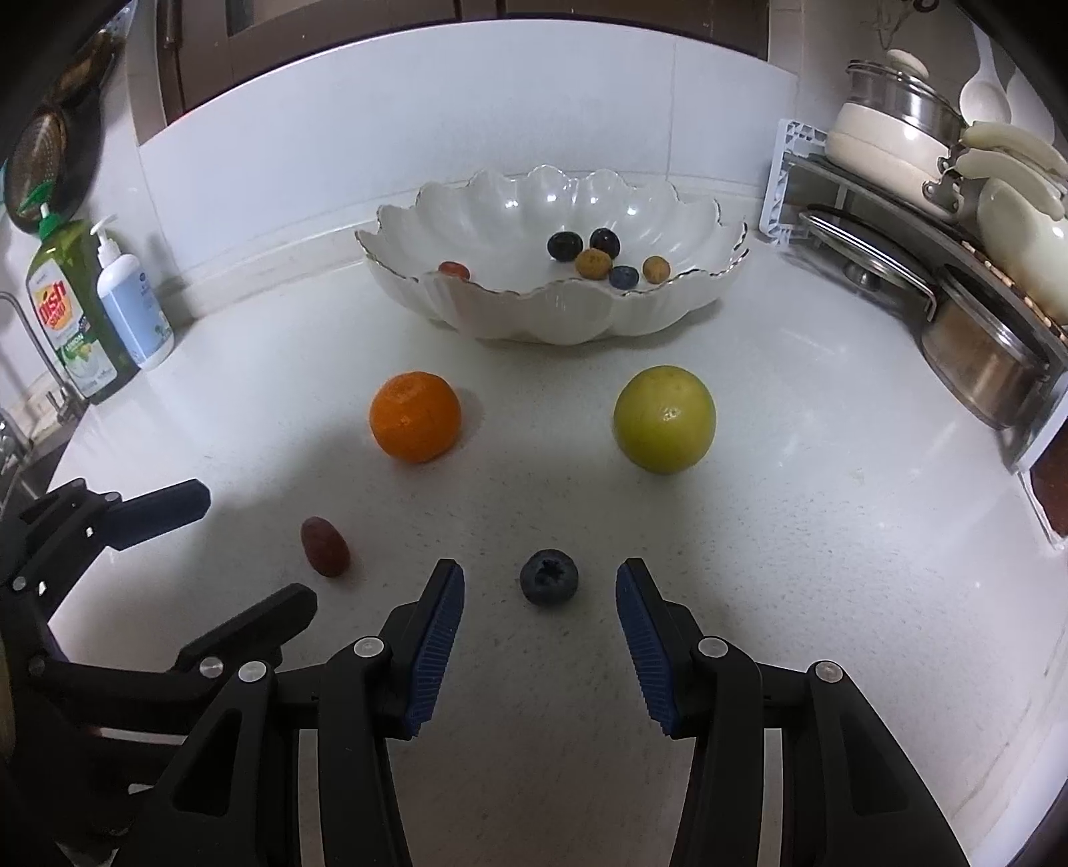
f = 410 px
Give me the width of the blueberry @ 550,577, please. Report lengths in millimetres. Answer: My estimate is 22 mm.
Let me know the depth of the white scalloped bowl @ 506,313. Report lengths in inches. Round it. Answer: Around 8 in.
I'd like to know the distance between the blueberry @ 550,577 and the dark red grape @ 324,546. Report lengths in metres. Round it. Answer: Close to 0.10 m.
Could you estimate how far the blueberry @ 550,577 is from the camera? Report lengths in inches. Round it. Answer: It's about 6 in away.
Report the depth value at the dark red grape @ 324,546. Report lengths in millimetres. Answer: Estimated at 156 mm.
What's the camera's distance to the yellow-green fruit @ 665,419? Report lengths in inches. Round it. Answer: 7 in or so.
